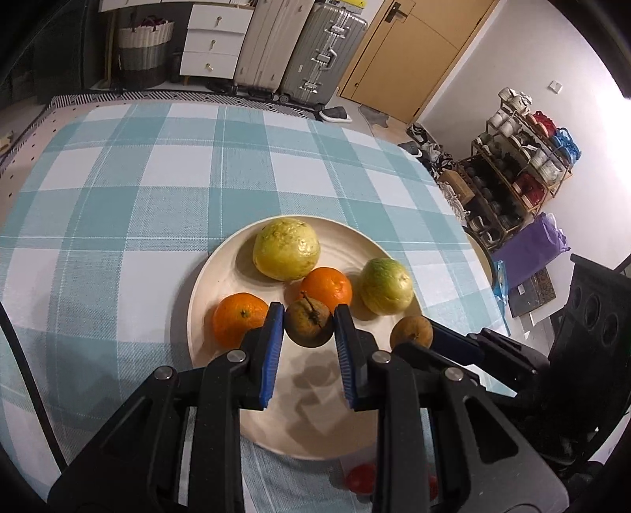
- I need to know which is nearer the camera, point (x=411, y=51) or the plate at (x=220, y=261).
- The plate at (x=220, y=261)
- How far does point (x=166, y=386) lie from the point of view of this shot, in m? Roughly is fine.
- 0.06 metres
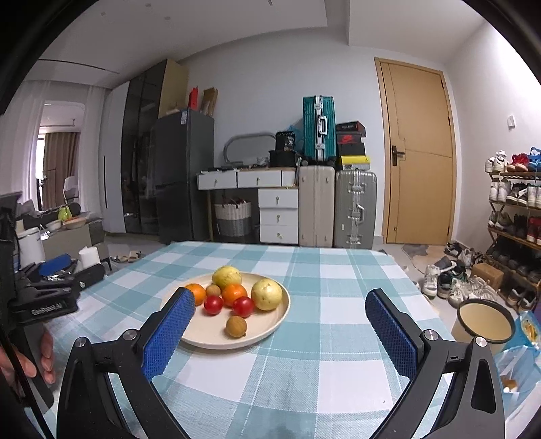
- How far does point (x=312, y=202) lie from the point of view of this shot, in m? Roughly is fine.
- 1.68 metres
